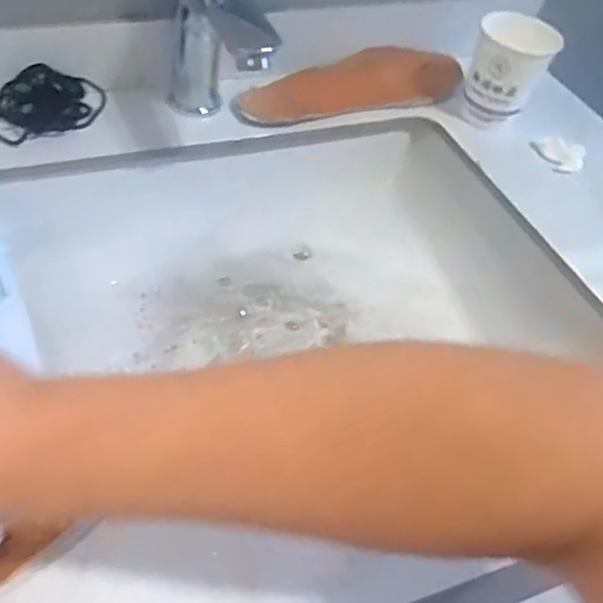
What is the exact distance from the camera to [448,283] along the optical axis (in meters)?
0.613

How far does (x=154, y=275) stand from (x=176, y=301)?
0.093 feet

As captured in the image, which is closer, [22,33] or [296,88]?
[22,33]

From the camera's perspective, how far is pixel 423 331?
22.73 inches

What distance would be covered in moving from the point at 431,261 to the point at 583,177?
14.9cm

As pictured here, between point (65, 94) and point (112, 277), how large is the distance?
167 millimetres

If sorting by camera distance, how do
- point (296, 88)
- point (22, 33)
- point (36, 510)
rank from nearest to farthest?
point (36, 510), point (22, 33), point (296, 88)

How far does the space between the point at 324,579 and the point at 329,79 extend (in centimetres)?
46.7

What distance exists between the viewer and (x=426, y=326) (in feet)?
1.906

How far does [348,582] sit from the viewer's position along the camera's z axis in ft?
1.090

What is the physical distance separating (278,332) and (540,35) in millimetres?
342

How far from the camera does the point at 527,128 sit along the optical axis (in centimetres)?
64.7

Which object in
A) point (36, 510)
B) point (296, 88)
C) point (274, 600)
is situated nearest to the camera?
point (36, 510)

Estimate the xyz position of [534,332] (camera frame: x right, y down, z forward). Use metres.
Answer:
(0.196, 0.027, 0.575)

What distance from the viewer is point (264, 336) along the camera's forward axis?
555 millimetres

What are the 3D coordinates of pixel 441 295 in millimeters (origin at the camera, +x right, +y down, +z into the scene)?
(125, -5, 606)

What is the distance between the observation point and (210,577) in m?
0.330

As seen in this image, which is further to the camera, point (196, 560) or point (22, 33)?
point (22, 33)

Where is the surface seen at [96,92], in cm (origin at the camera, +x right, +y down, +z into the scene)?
(-17.8, -18.1, 56.2)

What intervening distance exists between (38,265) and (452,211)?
0.370 meters

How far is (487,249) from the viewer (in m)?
0.603

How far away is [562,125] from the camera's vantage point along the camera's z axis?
25.81 inches

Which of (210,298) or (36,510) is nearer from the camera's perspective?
(36,510)
